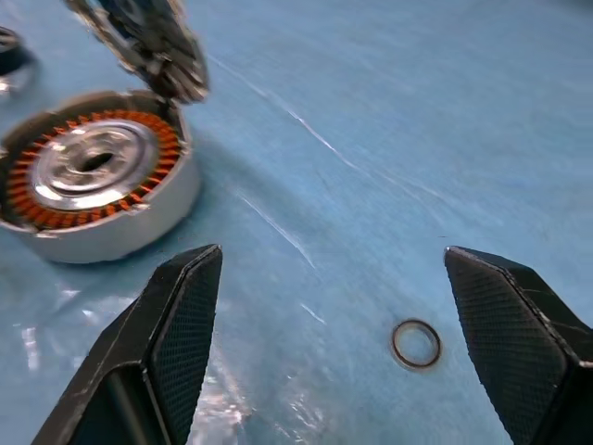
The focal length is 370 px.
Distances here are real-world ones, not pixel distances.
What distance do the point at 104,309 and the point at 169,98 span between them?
0.102 m

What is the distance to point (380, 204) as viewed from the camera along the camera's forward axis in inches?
7.35

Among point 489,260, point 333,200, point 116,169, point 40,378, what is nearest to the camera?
point 489,260

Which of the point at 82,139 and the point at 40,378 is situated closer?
the point at 40,378

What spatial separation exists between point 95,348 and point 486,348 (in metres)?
0.080

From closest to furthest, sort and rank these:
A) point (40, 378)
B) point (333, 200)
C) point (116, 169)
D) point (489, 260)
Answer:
point (489, 260) → point (40, 378) → point (116, 169) → point (333, 200)

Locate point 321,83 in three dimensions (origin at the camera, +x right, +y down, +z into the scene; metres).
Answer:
(0.020, -0.092, 0.244)

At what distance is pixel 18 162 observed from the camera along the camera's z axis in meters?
0.172

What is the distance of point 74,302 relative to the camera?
0.160m

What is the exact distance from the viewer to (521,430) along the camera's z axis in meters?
0.069

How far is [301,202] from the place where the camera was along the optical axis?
7.44 inches

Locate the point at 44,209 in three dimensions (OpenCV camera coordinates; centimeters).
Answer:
(-10.4, -0.6, 15.4)

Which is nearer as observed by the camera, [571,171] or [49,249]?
[49,249]

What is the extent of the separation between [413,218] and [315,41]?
169 mm

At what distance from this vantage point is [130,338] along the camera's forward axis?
0.063 m

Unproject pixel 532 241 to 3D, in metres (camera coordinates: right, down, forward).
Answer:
(0.113, 0.009, 0.172)

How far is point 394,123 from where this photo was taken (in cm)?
21.9

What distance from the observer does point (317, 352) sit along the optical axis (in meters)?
0.147

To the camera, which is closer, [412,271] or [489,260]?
[489,260]

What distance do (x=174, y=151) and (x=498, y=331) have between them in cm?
14.8

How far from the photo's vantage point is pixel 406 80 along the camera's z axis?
0.805 ft

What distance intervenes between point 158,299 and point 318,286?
10.0cm

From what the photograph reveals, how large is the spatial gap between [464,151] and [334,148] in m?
0.073
